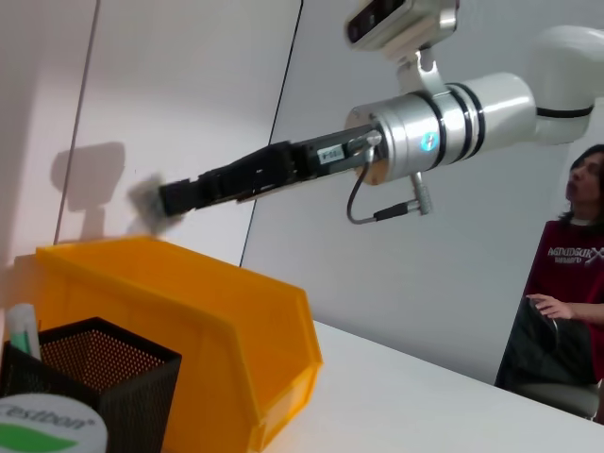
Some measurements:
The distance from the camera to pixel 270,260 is 87.5 centimeters.
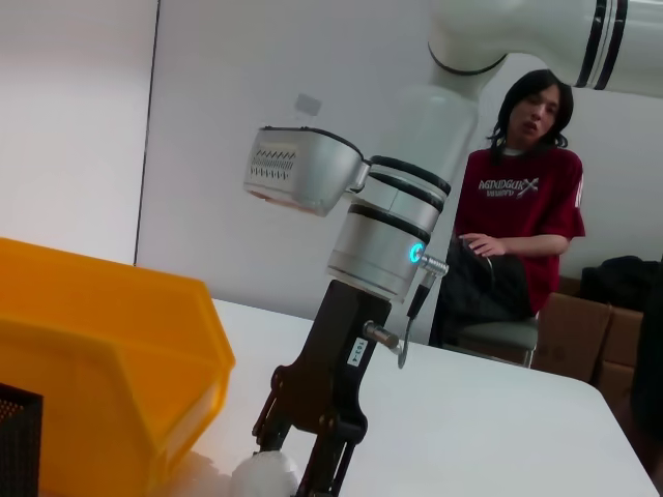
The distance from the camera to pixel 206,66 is 76.6 centimeters.
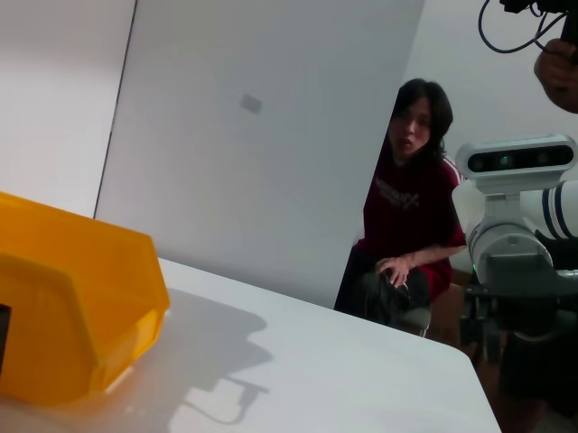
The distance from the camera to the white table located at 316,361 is 62.5 centimeters.
